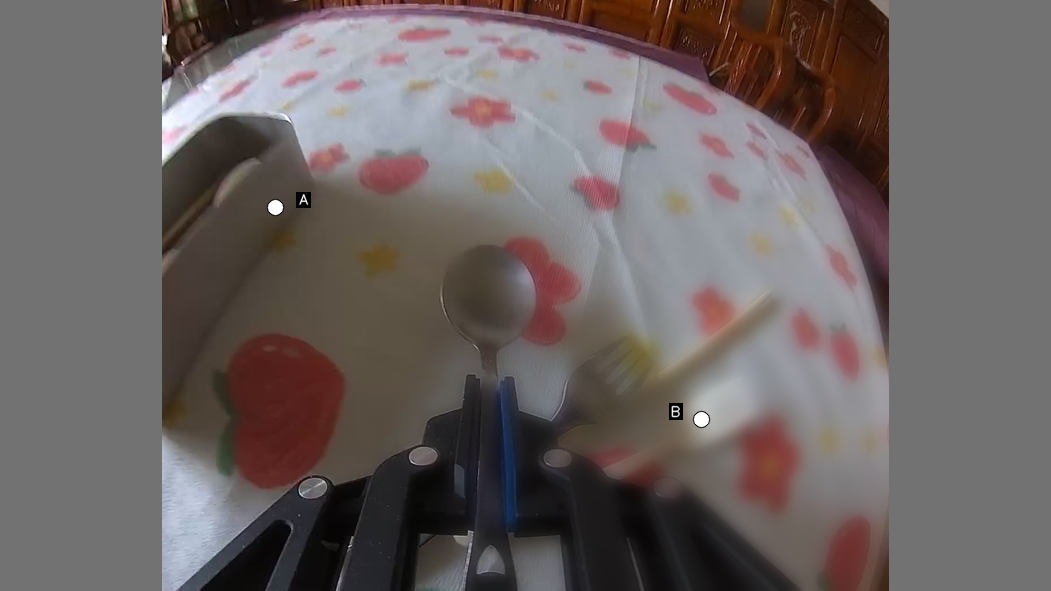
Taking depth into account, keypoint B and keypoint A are twenty-seven centimetres apart.
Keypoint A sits seventeen centimetres from the camera.
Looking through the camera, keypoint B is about fifteen centimetres away.
